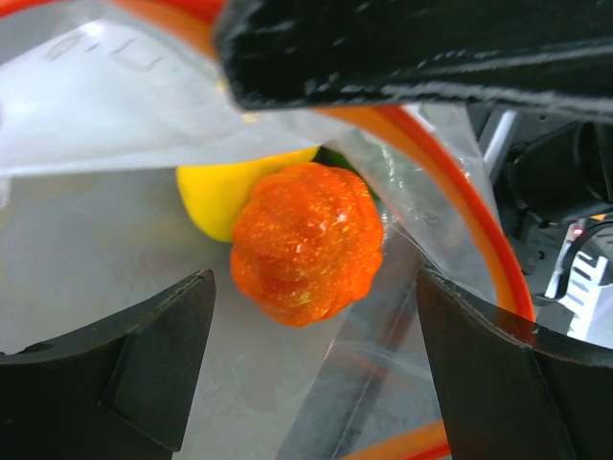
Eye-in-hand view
Suppose the yellow fruit at (215, 191) slid a tiny bit right within the picture. Would its on-screen distance from the orange-red fruit at (307, 234) grow?
Answer: no
Switching this landscape shot to portrait by rotating it 90 degrees to the right, is the yellow fruit at (215, 191) above or below the orange-red fruit at (307, 234)?
Answer: above
